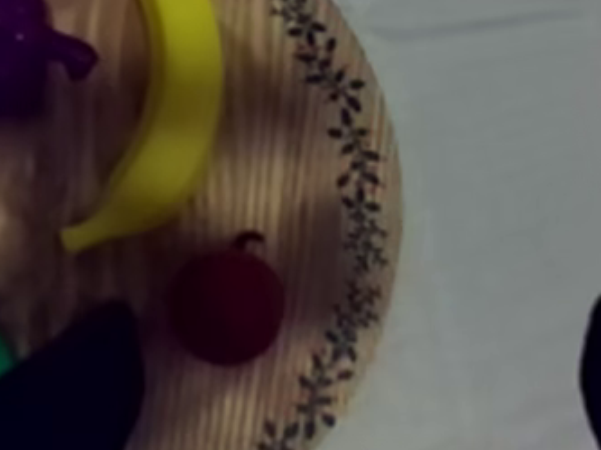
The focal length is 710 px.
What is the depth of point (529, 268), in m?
0.382
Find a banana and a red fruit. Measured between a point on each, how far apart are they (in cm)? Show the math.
Banana: pixel (161, 167), depth ≈ 26.4 cm
Red fruit: pixel (228, 293), depth ≈ 26.1 cm
Gap across the image ≈ 5.6 cm
Depth gap = 26.4 − 26.1 = 0.3 cm
Straight-line distance = √(gap across the image² + depth gap²) = √(5.6² + 0.3²) = 5.6 cm
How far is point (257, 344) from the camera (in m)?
0.268
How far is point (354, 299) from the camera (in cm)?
31.8
